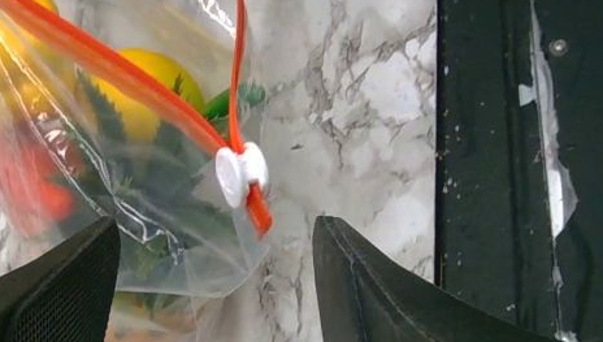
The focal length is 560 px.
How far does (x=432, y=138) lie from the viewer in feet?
1.26

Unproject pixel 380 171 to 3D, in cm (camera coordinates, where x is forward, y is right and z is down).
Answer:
(37.7, 5.0, 0.0)

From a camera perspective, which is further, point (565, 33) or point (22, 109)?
point (565, 33)

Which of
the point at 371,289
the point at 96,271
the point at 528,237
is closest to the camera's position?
the point at 371,289

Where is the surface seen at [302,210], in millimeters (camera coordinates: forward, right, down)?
(371, -1, 25)

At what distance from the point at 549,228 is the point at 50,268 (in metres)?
0.31

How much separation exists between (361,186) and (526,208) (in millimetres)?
99

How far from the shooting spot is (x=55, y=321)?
3.71 inches

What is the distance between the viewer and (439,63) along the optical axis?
0.41 meters

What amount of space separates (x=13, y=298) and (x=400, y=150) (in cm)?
31.8

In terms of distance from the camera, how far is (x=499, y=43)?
40.9cm

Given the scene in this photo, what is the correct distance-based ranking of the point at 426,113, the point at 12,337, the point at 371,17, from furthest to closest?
the point at 371,17 > the point at 426,113 > the point at 12,337

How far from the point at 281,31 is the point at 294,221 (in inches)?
6.37

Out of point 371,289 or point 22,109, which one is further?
point 22,109

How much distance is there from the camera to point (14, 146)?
8.00 inches

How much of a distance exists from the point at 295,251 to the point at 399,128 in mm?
111

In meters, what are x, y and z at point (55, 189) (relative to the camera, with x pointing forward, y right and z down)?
(0.202, -0.092, 0.007)

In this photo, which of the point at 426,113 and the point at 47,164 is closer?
the point at 47,164

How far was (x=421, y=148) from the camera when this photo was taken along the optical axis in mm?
381

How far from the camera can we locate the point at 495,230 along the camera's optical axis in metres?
0.35

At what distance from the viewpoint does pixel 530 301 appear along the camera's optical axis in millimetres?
327

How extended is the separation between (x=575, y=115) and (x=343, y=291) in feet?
1.02

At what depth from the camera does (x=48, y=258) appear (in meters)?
0.11
